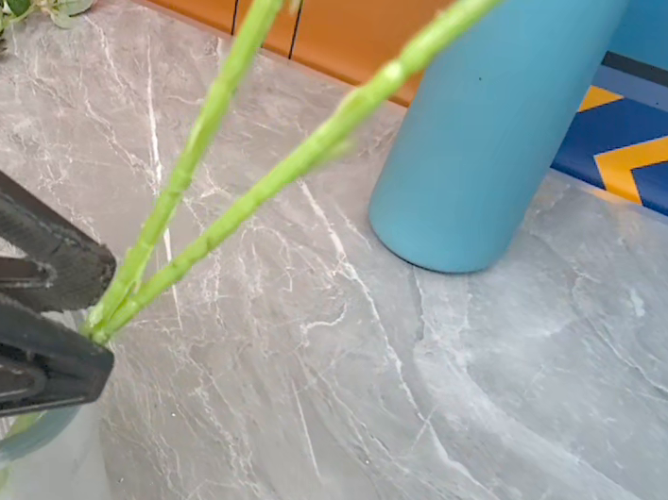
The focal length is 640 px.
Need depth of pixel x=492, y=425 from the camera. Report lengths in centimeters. I'd estimate 43 cm.
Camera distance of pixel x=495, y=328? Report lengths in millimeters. It's roughly 491 mm from the lens.
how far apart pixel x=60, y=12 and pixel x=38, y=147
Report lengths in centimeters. Looks like 22 cm.
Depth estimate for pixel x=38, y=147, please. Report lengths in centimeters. Approximately 52 cm.
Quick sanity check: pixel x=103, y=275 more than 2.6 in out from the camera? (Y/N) Y
